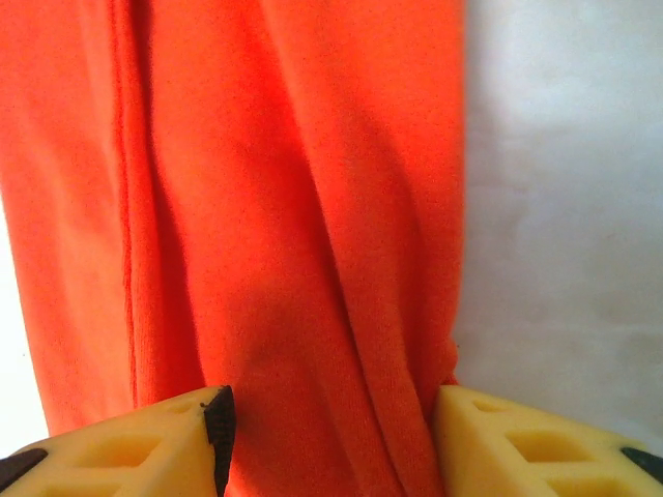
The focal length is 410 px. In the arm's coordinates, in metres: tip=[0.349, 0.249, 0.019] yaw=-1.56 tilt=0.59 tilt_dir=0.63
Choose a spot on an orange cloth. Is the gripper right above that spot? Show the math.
Orange cloth: pixel (231, 178)
Spot straight below the gripper: (335, 405)
Gap right in the picture ≈ -0.024 m
Gap up in the picture ≈ 0.053 m
Picture right, in the arm's axes = (cos(yaw), sin(yaw)) = (cos(-1.56), sin(-1.56)) = (0.011, -1.000)
Picture up, in the arm's axes = (-sin(yaw), cos(yaw)) = (1.000, 0.011)
Move = gap right × picture right + gap up × picture up = -0.024 × (0.011, -1.000) + 0.053 × (1.000, 0.011) = (0.053, 0.025) m
Goal = tip + move = (0.349, 0.249) + (0.053, 0.025) = (0.402, 0.274) m
Distance to move = √(0.053² + 0.025²) = 0.059 m
Lined up (within 0.02 m)? 0.059 ≥ 0.02, so no
